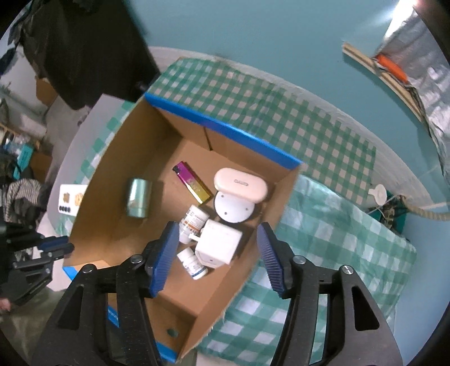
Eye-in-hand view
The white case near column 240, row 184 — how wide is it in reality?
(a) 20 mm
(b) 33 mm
(b)

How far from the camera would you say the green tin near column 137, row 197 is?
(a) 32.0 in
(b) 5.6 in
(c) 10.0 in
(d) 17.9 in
(c)

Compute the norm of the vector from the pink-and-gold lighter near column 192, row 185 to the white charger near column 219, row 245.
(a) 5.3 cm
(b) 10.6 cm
(b)

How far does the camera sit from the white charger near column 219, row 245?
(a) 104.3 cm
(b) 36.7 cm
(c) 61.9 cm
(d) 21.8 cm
(d)

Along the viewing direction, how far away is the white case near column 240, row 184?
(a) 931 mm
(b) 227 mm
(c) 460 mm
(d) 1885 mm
(b)

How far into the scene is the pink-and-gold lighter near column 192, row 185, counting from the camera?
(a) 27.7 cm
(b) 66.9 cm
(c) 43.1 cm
(a)

